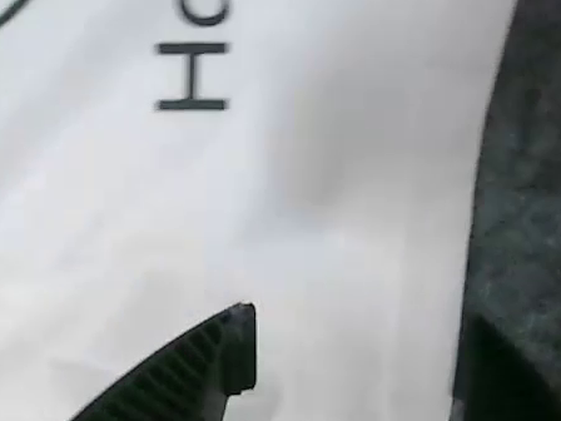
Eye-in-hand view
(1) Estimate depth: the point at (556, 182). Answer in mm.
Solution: The point at (556, 182) sits 153 mm from the camera.
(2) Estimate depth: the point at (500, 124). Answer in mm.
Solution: The point at (500, 124) sits 150 mm from the camera.
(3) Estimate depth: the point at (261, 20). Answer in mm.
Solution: The point at (261, 20) sits 147 mm from the camera.
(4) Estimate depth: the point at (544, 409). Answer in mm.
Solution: The point at (544, 409) sits 94 mm from the camera.
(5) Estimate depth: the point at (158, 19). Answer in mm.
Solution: The point at (158, 19) sits 148 mm from the camera.
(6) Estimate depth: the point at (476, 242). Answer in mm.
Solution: The point at (476, 242) sits 158 mm from the camera.
